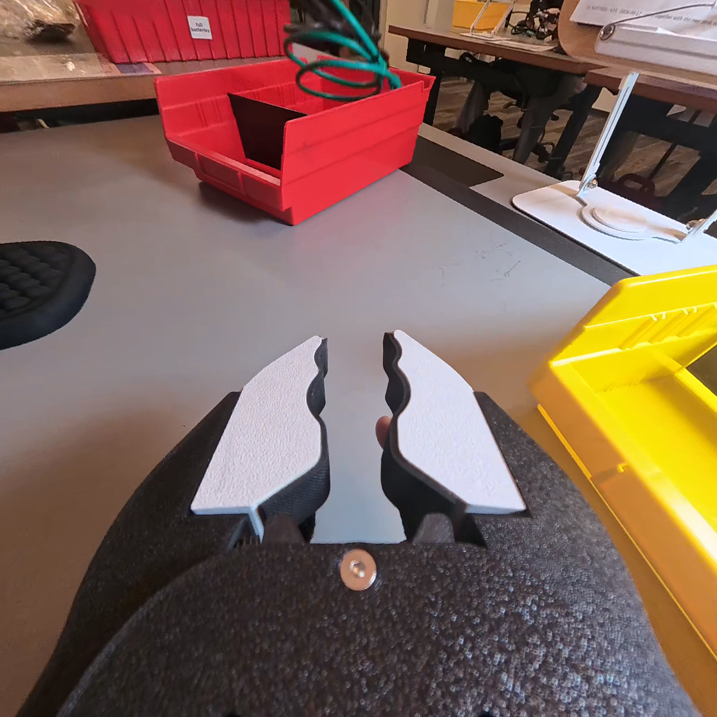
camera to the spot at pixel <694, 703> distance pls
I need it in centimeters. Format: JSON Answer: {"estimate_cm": 13.0}
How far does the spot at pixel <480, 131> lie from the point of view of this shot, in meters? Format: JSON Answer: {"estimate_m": 1.852}
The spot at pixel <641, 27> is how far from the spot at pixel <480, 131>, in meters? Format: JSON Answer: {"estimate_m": 1.993}
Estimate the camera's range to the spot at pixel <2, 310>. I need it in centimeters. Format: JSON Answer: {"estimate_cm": 22.7}
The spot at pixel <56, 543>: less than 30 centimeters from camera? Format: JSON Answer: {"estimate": true}
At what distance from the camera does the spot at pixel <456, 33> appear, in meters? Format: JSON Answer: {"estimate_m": 1.589}
